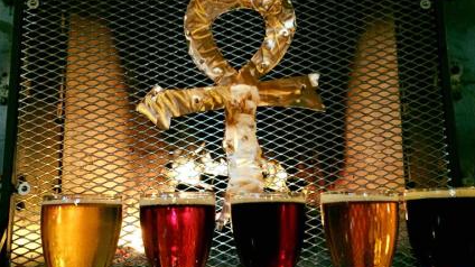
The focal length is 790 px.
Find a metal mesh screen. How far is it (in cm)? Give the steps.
Location: (145, 47)
Opposite edges: (20, 98), (437, 54)
Span in pixels = √((437 - 20)² + (98 - 54)²) = 419 px
True span ≈ 53.7 cm
Distance = focal length × true span / span in pixels = 790 × 53.7 / 419 = 101.2 cm
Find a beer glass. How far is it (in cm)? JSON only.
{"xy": [80, 247], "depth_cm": 71.8}
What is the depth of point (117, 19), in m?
1.023
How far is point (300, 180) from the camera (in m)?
0.968
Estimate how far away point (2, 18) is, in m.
1.213
